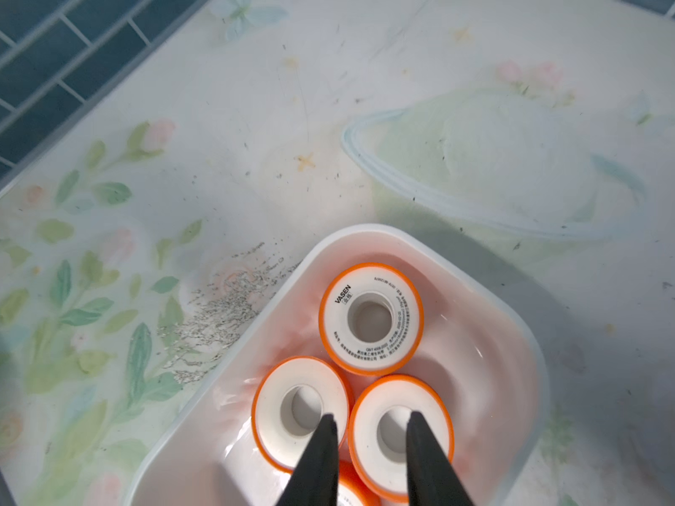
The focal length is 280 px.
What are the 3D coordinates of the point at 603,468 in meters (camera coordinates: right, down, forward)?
(0.184, 0.139, 0.174)

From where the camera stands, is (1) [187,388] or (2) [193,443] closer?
(2) [193,443]

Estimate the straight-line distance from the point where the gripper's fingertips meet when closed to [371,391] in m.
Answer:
0.086

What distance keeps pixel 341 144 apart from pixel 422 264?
176 mm

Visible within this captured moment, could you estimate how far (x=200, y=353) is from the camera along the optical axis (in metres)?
0.269

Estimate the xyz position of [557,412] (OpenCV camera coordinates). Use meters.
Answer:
(0.162, 0.109, 0.190)

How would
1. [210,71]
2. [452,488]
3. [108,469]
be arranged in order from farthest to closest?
[210,71] → [108,469] → [452,488]

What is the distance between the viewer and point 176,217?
0.327 metres

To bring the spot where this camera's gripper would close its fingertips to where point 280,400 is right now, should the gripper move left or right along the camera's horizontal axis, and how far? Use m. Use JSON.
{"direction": "left", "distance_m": 0.050}

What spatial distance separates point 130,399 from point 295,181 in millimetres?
241

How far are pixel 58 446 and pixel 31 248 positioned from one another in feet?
0.688

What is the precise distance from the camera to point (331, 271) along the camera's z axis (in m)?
0.217

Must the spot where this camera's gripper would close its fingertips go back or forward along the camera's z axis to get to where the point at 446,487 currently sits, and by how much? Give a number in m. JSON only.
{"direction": "back", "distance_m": 0.032}

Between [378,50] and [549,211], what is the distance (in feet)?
0.862

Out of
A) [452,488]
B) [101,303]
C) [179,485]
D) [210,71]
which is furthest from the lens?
[210,71]

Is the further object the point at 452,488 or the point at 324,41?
the point at 324,41

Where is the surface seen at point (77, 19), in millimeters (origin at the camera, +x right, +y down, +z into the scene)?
(-330, -278, 409)

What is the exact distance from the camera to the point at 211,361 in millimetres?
264

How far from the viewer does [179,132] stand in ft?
1.220

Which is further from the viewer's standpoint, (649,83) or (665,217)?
(649,83)

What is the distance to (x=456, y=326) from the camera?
0.219 meters

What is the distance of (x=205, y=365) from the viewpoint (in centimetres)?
26.4

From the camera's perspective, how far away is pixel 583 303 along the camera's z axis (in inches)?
8.22

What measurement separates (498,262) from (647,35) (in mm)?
295

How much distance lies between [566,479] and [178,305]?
0.345m

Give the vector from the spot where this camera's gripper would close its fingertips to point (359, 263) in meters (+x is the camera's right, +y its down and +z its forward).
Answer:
(0.007, -0.046, 0.109)

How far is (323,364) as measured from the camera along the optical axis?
0.213m
